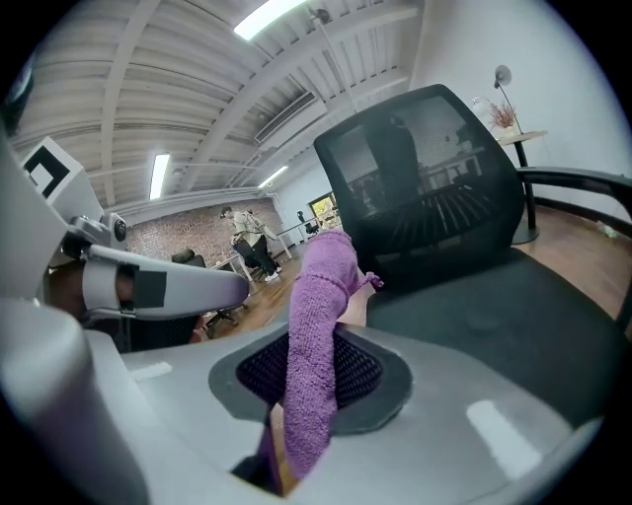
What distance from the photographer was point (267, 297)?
2.049 m

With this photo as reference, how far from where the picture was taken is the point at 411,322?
0.859 feet

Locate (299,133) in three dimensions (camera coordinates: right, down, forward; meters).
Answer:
(-0.280, -2.628, 2.896)

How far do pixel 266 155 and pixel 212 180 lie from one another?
1.607 metres

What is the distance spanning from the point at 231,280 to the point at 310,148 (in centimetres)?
515.9

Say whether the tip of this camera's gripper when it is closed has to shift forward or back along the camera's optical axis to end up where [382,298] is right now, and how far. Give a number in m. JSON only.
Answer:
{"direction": "forward", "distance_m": 0.267}

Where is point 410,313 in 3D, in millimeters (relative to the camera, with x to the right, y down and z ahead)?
(220, 144, 283)

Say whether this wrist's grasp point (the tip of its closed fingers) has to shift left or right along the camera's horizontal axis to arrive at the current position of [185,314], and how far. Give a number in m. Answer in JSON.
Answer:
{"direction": "left", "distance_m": 0.063}

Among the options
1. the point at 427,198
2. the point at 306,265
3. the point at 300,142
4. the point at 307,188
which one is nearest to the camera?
the point at 306,265

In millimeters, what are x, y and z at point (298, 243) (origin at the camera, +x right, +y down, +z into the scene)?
(-488, -207, 5404)

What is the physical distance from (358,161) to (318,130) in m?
4.353

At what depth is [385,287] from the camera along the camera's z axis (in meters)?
0.395

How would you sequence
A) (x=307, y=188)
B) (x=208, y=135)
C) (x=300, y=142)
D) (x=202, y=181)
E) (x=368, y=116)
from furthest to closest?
(x=307, y=188)
(x=300, y=142)
(x=202, y=181)
(x=208, y=135)
(x=368, y=116)

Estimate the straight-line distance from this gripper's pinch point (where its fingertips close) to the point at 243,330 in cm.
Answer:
167.9

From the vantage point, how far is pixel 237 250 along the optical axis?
312.0 centimetres

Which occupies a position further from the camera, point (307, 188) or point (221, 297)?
point (307, 188)

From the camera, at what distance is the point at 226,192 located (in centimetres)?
379.9

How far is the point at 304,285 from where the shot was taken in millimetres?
91

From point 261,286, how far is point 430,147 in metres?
2.883

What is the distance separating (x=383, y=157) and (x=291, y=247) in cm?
523.8

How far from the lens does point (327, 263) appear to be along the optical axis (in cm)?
9.8

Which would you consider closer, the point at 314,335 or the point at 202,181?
the point at 314,335

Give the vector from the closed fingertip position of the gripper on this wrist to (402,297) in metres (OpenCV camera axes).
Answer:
(0.239, 0.072, 0.232)

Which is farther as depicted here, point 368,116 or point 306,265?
point 368,116

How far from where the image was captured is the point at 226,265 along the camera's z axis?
3.647m

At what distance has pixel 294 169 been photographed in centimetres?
449.3

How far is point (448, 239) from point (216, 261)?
13.887ft
